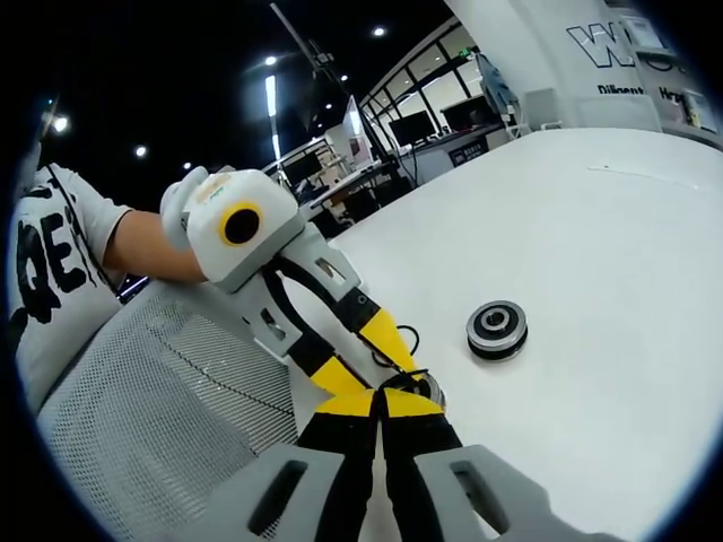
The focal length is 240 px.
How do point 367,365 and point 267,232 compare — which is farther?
point 367,365

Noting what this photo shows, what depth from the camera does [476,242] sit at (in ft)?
0.89

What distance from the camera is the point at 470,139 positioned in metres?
1.81

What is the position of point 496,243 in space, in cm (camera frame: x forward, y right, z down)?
(24.5, 14.2, -3.9)

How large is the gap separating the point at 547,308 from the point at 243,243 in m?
0.21

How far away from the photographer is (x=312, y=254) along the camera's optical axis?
16.0cm

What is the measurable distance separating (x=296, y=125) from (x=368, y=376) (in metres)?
4.99

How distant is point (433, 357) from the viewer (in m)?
0.17

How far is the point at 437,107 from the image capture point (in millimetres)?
3191

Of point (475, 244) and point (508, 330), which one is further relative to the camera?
point (475, 244)

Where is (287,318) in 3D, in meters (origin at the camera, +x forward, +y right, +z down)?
(0.143, -0.053, 0.026)

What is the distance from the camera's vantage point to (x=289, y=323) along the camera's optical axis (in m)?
0.14

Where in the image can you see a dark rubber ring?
(497, 353)

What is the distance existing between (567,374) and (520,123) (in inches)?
101.44

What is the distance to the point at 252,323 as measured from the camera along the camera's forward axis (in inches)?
5.63

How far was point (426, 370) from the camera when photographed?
0.14 meters

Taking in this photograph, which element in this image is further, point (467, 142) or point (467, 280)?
point (467, 142)

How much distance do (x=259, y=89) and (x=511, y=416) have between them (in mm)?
4051
